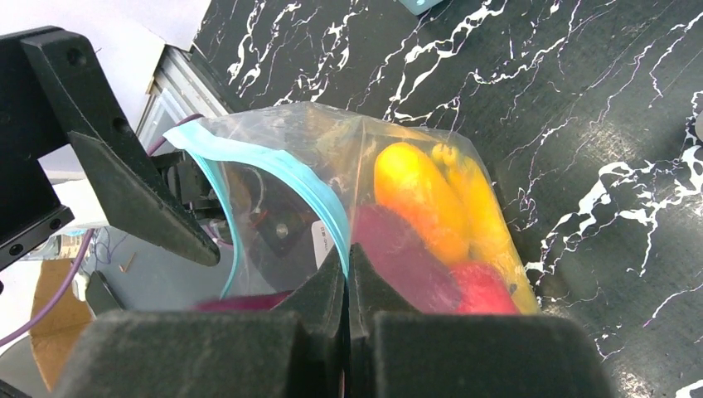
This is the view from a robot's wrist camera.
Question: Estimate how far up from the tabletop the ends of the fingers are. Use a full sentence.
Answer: The tool tip's height over the tabletop is 0.230 metres.

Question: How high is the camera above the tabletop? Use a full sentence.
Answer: The camera is 0.355 metres above the tabletop.

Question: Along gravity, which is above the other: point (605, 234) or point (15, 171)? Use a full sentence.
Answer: The one that's higher is point (15, 171).

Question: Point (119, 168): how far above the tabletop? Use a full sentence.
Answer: Measured up from the tabletop, point (119, 168) is at 0.271 metres.

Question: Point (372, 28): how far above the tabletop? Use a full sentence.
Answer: Relative to the tabletop, the height of point (372, 28) is 0.000 metres.

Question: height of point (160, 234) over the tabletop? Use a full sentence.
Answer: Relative to the tabletop, the height of point (160, 234) is 0.250 metres.

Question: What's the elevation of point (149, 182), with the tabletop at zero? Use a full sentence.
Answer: Point (149, 182) is 0.261 metres above the tabletop.

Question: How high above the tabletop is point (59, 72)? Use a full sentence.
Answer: Relative to the tabletop, the height of point (59, 72) is 0.293 metres.

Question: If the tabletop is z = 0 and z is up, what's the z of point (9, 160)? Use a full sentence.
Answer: Point (9, 160) is 0.302 metres above the tabletop.

